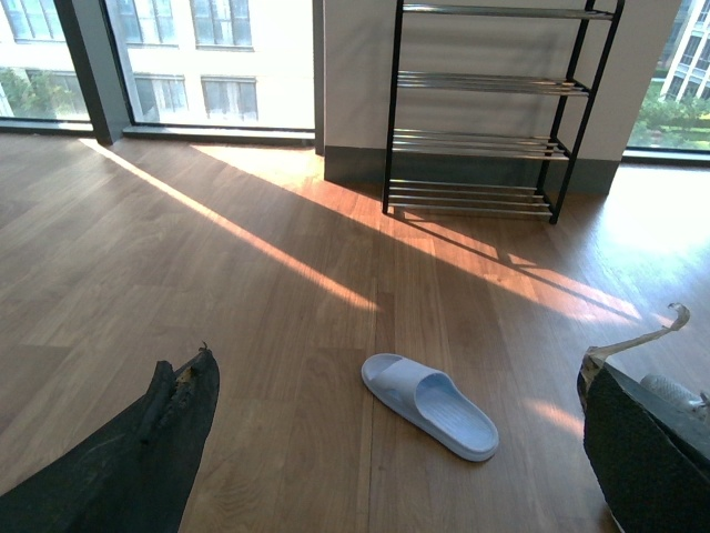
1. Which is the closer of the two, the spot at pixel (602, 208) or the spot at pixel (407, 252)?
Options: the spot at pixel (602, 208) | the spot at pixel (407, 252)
the spot at pixel (407, 252)
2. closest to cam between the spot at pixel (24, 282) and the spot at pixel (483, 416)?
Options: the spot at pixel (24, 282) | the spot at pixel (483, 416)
the spot at pixel (483, 416)
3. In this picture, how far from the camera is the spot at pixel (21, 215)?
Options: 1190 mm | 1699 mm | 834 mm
1190 mm
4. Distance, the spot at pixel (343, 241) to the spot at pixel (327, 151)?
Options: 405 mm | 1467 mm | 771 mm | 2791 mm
405 mm
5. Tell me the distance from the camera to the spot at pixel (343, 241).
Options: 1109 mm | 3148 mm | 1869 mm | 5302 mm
1109 mm
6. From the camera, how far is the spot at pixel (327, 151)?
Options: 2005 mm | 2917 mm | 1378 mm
1378 mm
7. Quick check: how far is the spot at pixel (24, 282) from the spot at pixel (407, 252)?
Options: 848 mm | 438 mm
848 mm
